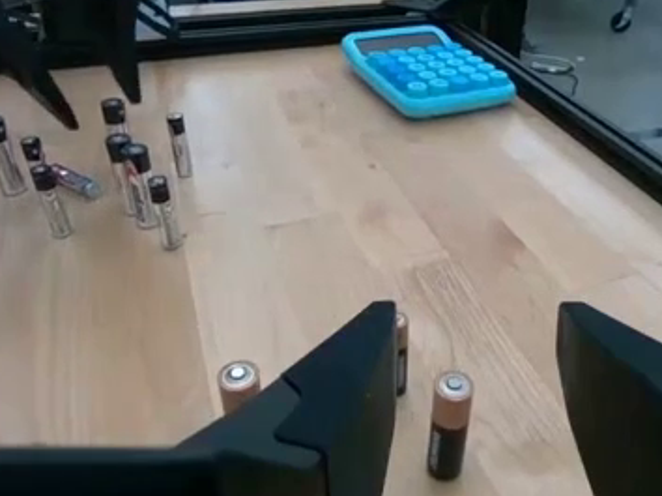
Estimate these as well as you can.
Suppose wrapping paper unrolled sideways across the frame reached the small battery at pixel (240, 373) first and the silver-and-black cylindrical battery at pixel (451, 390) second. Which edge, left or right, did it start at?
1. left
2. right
1.

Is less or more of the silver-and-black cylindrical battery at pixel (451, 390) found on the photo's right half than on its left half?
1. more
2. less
1.

